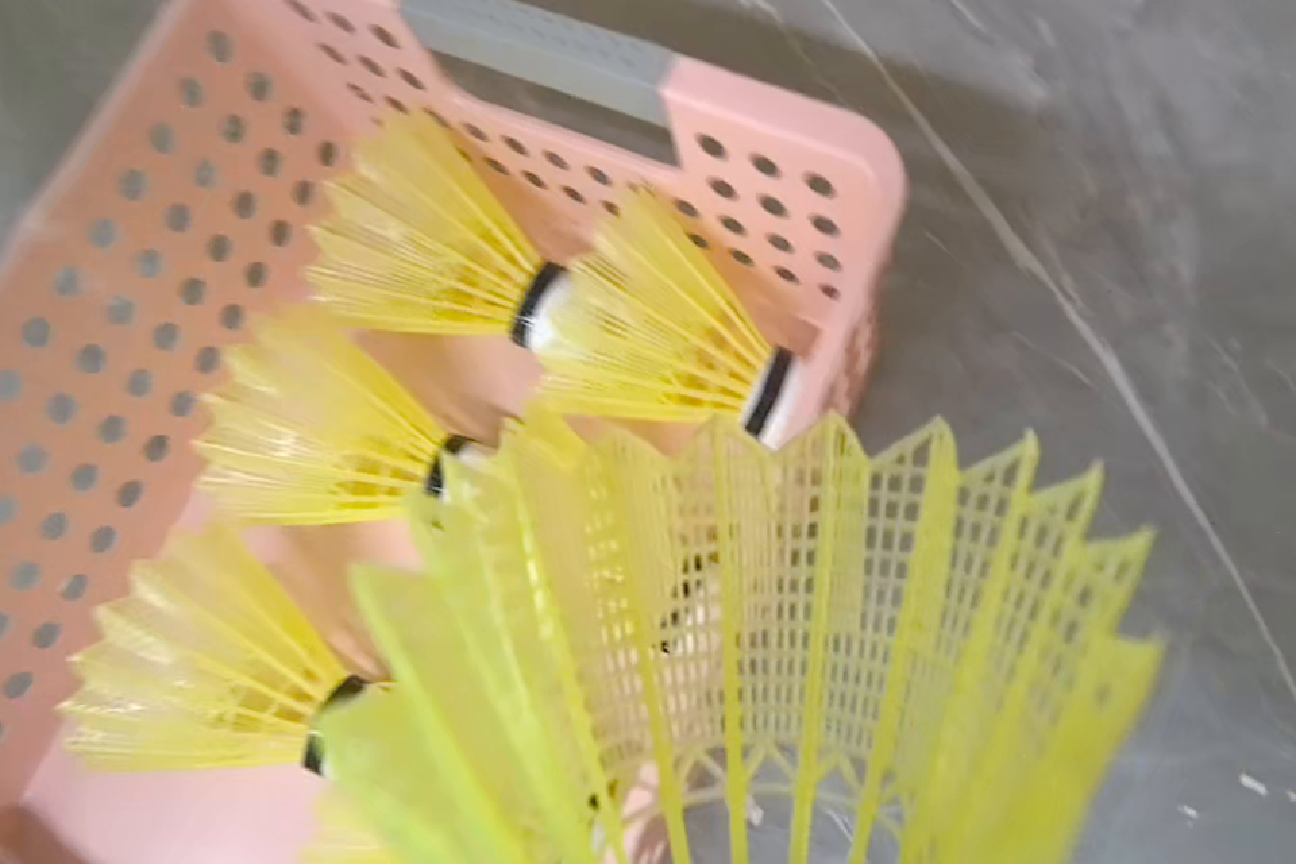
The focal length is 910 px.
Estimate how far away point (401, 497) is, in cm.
26.2
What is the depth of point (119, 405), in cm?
27.4
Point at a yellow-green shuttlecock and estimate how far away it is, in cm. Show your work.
Location: (213, 672)
Edges: (100, 766), (292, 599)
Size in the image = sqrt((292 - 100)**2 + (766 - 599)**2) = 254 px
Real size ~ 7.0 cm
Depth = focal length * real size / size in the image = 910 * 7.0 / 254 = 25.1 cm
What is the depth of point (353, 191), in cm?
26.1
